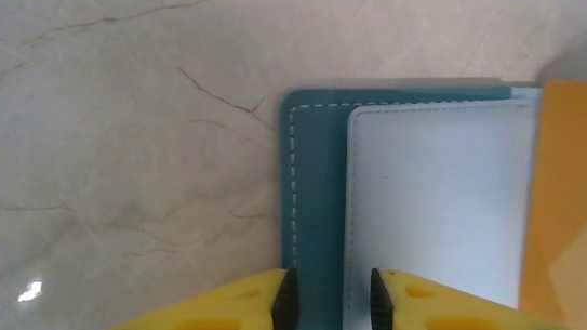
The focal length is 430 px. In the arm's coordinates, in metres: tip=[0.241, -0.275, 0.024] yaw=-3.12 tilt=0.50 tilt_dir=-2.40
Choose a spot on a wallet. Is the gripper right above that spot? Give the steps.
Wallet: at (438, 184)
Going straight down, the gripper lands at: (324, 280)
Error right in the image ≈ 0.029 m
Error up in the image ≈ 0.020 m
Image right, in the arm's axes = (cos(yaw), sin(yaw)) = (cos(-3.12), sin(-3.12)) = (-1.000, -0.022)
Image up, in the arm's axes = (-sin(yaw), cos(yaw)) = (0.022, -1.000)
Move = error right × image right + error up × image up = 0.029 × (-1.000, -0.022) + 0.020 × (0.022, -1.000) = (-0.029, -0.021) m
Goal = tip + move = (0.241, -0.275) + (-0.029, -0.021) = (0.212, -0.296) m
Length of the move = √((-0.029)² + (-0.021)²) = 0.036 m
Lined up (within 0.02 m)? 0.036 ≥ 0.02, so no
